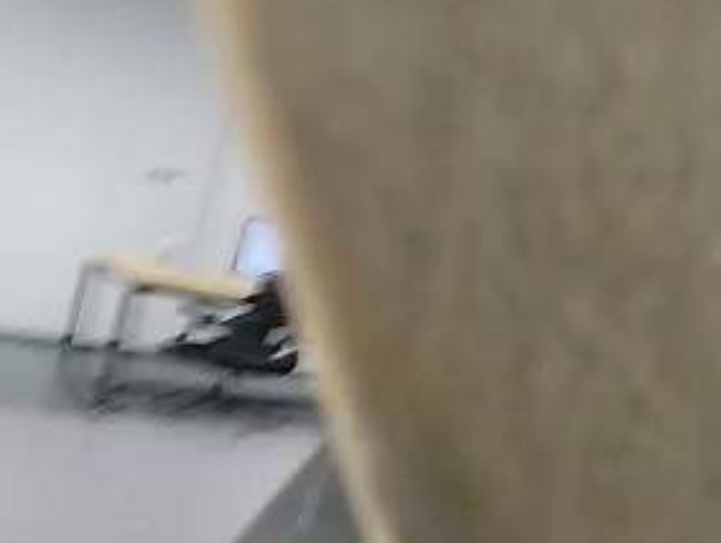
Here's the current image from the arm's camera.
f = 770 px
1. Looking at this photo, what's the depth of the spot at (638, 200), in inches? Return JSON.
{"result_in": 1.7}
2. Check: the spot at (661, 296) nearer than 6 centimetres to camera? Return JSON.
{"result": true}
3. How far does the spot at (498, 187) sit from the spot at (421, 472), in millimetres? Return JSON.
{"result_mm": 20}
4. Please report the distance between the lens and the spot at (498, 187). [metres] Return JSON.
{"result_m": 0.044}
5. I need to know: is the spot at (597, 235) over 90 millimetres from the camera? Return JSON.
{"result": false}
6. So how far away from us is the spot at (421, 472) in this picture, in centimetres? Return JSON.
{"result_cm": 5.2}
